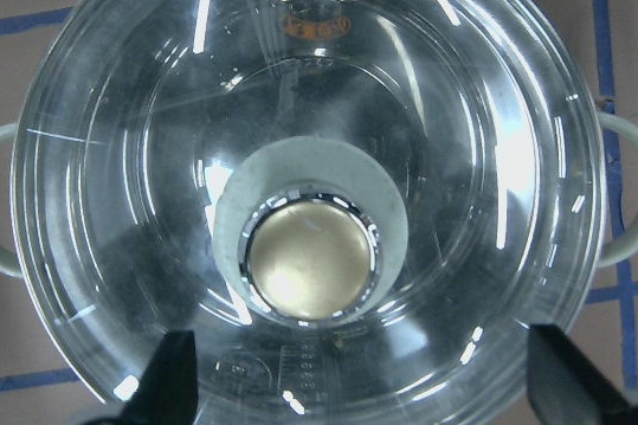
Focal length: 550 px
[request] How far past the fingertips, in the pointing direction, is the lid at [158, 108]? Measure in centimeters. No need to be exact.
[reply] 11 cm
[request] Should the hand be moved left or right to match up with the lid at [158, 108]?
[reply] left
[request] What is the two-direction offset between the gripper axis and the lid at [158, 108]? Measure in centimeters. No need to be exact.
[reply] left by 9 cm and up by 6 cm
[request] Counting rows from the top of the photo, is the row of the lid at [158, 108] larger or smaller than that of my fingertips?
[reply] smaller
